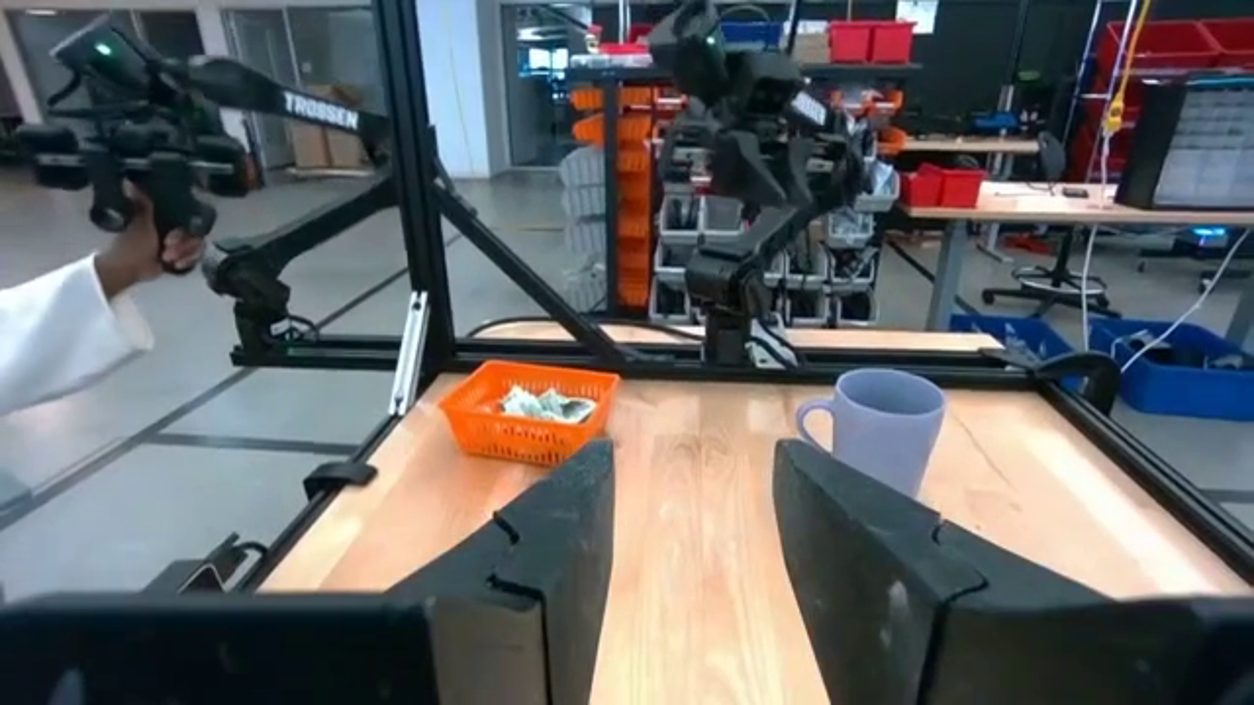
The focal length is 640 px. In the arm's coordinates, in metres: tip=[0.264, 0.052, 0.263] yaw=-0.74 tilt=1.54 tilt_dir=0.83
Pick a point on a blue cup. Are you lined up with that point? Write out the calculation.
Blue cup: at (872, 437)
Going straight down, the gripper lands: below the picture
Offset right in the picture ~ 0.180 m
Offset up in the picture ~ 0.354 m
Picture right, in the arm's axes = (cos(yaw), sin(yaw)) = (cos(-0.74), sin(-0.74)) = (0.738, -0.674)
Picture up, in the arm's axes = (-sin(yaw), cos(yaw)) = (0.674, 0.738)
Move = offset right * picture right + offset up * picture up = 0.180 * (0.738, -0.674) + 0.354 * (0.674, 0.738) = (0.371, 0.140) m
Goal = tip + move = (0.264, 0.052) + (0.371, 0.140) = (0.635, 0.192) m
Length of the move = sqrt(0.371**2 + 0.140**2) = 0.397 m
Lined up (within 0.02 m)? 0.397 >= 0.02, so no
